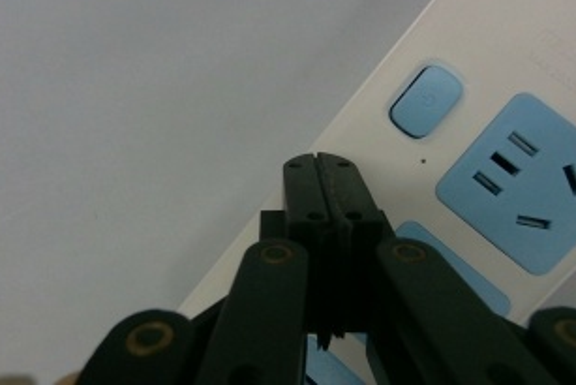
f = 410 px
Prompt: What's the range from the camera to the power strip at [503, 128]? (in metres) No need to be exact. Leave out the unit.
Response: 0.10

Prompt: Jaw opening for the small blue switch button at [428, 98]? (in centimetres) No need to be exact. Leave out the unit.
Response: 1

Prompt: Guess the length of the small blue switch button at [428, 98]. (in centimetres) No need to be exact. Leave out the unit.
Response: 2

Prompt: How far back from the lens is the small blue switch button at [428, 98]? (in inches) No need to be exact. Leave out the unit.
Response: 4

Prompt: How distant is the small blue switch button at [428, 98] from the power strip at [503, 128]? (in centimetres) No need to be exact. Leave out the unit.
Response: 2

